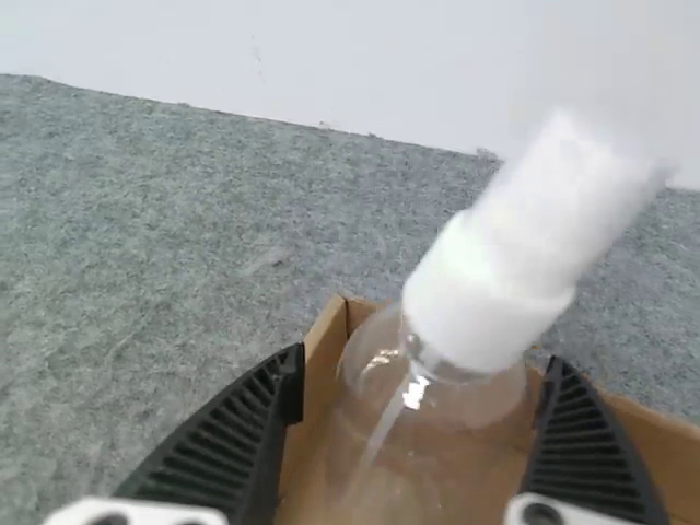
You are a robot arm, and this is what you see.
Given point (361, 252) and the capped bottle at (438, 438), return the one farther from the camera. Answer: Of point (361, 252) and the capped bottle at (438, 438), the more distant from the viewpoint is point (361, 252).
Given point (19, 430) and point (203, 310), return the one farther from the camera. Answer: Of point (19, 430) and point (203, 310), the more distant from the viewpoint is point (203, 310).
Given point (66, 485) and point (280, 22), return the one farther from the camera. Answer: Of point (66, 485) and point (280, 22), the more distant from the viewpoint is point (280, 22).
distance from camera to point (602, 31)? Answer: Looking through the camera, point (602, 31) is about 31.2 cm away.
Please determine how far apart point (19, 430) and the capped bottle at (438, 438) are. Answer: Measured point to point, point (19, 430) and the capped bottle at (438, 438) are 21.1 cm apart.
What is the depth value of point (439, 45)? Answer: The depth of point (439, 45) is 34.6 cm.
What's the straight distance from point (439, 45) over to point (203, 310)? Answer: The direct distance between point (439, 45) and point (203, 310) works out to 23.9 cm.
